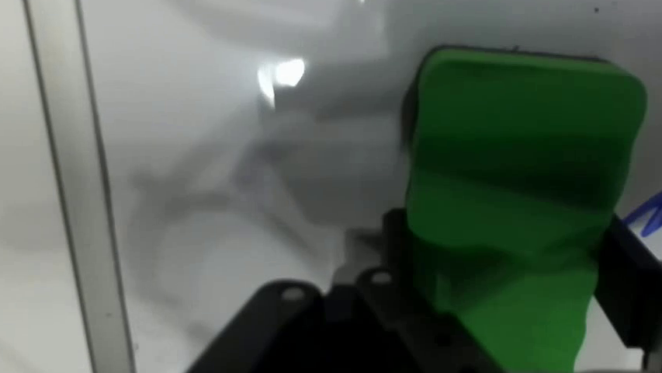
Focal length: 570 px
Would you say pixel [102, 40] is behind pixel [445, 71], depth-wise, from the camera's view? Yes.
Need depth of the duster at [524, 175] from the camera. (Unit: centimeters) Reply in plain English. From the lens, the duster at [524, 175] is about 13.8 centimeters away.
Estimate the distance from the camera to pixel [29, 11]. (Unit: centimeters) Reply in plain English. From the lens, pixel [29, 11] is about 15.1 centimeters away.
What's the z-distance of pixel [621, 32] from the camera, in centimeters? Reply in plain English. By my estimate, pixel [621, 32] is 14.1 centimeters from the camera.
Using depth, how far is the duster at [524, 175] from pixel [621, 32], in centimeters? Reply in plain English. Taking depth into account, the duster at [524, 175] and pixel [621, 32] are 4.6 centimeters apart.
i need the depth for pixel [221, 85]
(Unit: centimeters) Reply in plain English. Pixel [221, 85] has a depth from the camera of 15.5 centimeters.
Where along the depth axis is pixel [299, 184], counting from the camera, in centimeters? Reply in plain English. In this image, the depth of pixel [299, 184] is roughly 16.4 centimeters.
